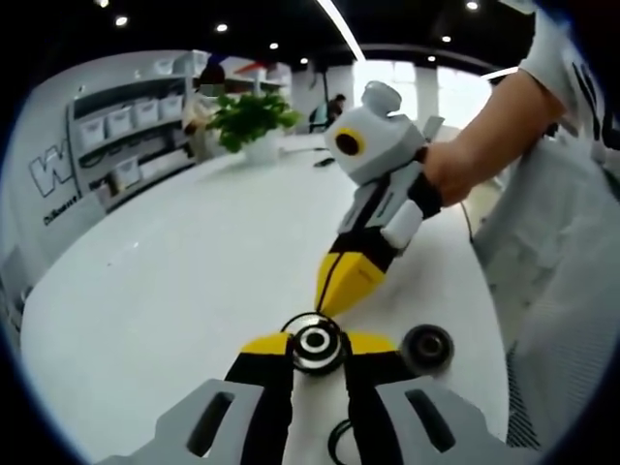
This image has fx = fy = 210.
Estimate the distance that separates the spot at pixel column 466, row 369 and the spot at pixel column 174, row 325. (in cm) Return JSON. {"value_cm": 26.4}
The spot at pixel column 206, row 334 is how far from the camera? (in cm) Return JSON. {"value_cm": 15.4}
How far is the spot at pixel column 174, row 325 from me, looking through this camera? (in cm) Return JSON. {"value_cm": 15.9}
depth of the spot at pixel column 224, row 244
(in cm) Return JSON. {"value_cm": 27.8}
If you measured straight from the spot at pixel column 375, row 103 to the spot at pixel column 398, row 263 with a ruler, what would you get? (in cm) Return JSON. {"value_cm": 16.6}
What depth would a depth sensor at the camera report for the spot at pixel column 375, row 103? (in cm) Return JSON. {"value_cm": 13.9}
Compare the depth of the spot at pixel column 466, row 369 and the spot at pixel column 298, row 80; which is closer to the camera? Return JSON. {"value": "spot at pixel column 466, row 369"}
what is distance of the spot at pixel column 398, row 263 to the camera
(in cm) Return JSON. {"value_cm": 21.6}
